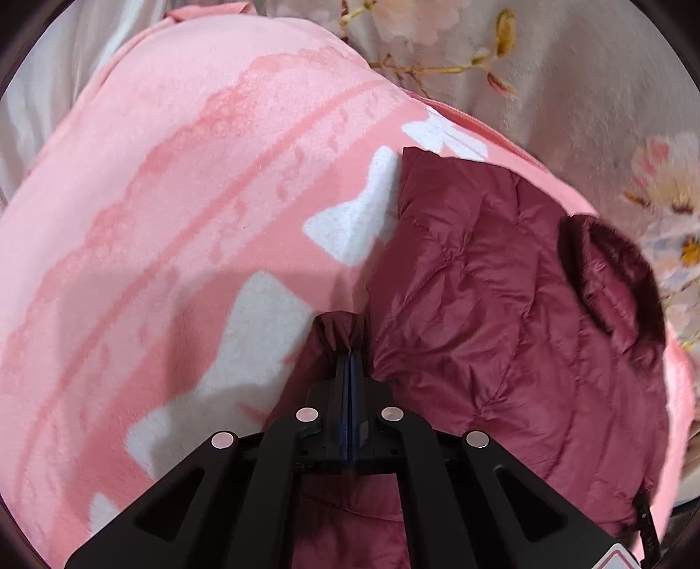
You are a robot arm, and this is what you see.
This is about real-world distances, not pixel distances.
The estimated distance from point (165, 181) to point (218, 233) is 6.2 centimeters.
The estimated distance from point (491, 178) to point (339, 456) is 23.4 centimeters.
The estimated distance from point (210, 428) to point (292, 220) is 12.5 centimeters.
